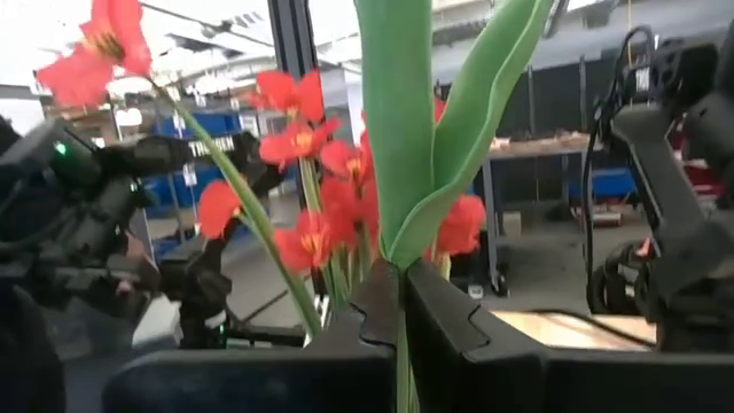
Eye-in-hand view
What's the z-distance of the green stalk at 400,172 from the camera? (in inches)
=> 4.0 in.
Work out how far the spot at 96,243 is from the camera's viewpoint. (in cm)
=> 37.4 cm.
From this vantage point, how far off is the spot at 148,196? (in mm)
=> 447 mm.
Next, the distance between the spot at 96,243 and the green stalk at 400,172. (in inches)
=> 15.7 in.
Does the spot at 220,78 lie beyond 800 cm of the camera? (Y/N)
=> N.
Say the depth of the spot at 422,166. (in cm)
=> 10.0 cm.
